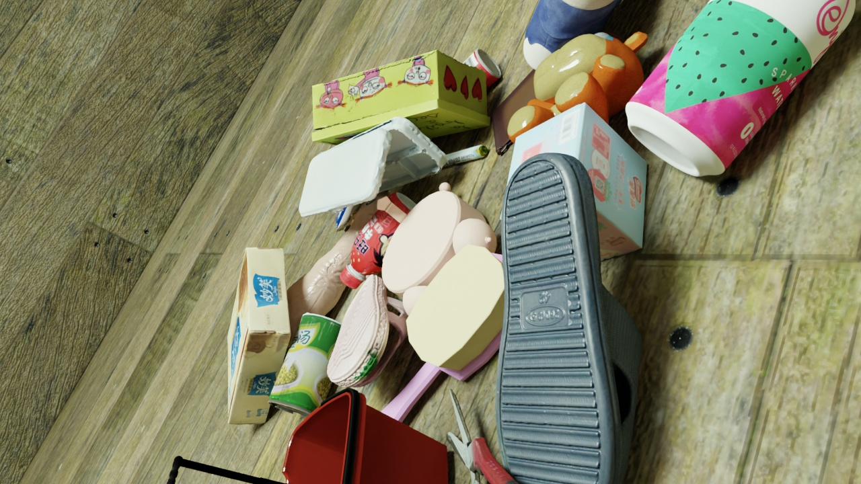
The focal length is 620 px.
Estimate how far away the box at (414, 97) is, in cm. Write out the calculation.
Opposite edges: (312, 107), (487, 88)
True size ~ 23.5 cm
Apparent size = sqrt((487 - 312)**2 + (107 - 88)**2) = 176 px
Distance from the camera = focal length * true size / apparent size = 620 * 23.5 / 176 = 82.8 cm
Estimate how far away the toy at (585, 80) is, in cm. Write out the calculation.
Opposite edges: (509, 139), (646, 34)
True size ~ 16.5 cm
Apparent size = sqrt((646 - 509)**2 + (139 - 34)**2) = 173 px
Distance from the camera = focal length * true size / apparent size = 620 * 16.5 / 173 = 59.1 cm
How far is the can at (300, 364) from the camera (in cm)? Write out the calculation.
Opposite edges: (327, 317), (293, 412)
True size ~ 12.7 cm
Apparent size = sqrt((327 - 293)**2 + (412 - 317)**2) = 101 px
Distance from the camera = focal length * true size / apparent size = 620 * 12.7 / 101 = 78.0 cm
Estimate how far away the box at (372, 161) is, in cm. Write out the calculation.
Opposite edges: (299, 214), (445, 153)
True size ~ 20.8 cm
Apparent size = sqrt((445 - 299)**2 + (214 - 153)**2) = 158 px
Distance from the camera = focal length * true size / apparent size = 620 * 20.8 / 158 = 81.6 cm
